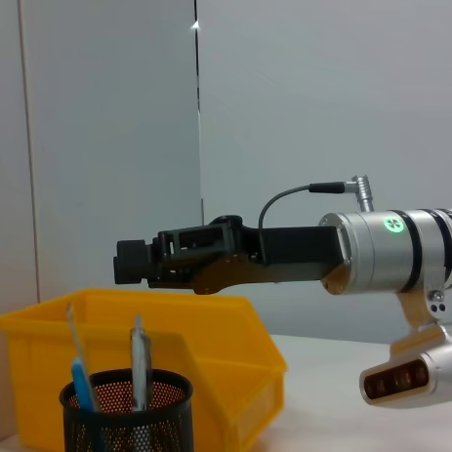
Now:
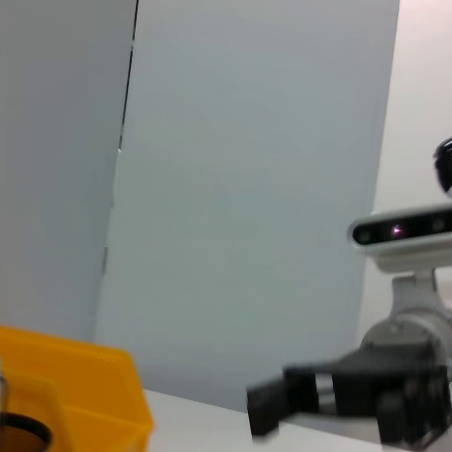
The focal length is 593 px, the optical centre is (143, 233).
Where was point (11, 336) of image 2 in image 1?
[130, 298]
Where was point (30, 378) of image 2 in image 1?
[159, 334]
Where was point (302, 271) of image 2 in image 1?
[416, 189]
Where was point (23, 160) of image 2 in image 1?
[110, 127]
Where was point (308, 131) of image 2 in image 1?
[400, 37]
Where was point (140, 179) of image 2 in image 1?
[226, 124]
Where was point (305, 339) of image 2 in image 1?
hidden
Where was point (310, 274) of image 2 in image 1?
[426, 191]
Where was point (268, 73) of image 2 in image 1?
out of view
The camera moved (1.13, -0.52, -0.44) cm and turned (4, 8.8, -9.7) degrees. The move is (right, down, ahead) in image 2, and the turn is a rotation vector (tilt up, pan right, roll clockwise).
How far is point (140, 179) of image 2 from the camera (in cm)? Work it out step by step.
In image 1: (226, 124)
Lens distortion: small
Without the rotation = (226, 124) rotated by (-4, -8.8, 9.7) degrees = (148, 175)
Shift in x = 148 - 140 = 8 px, too small to triangulate
Estimated depth: about 94.3 cm
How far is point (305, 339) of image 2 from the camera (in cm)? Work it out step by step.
In image 1: hidden, so can't triangulate
Estimated depth: about 88.7 cm
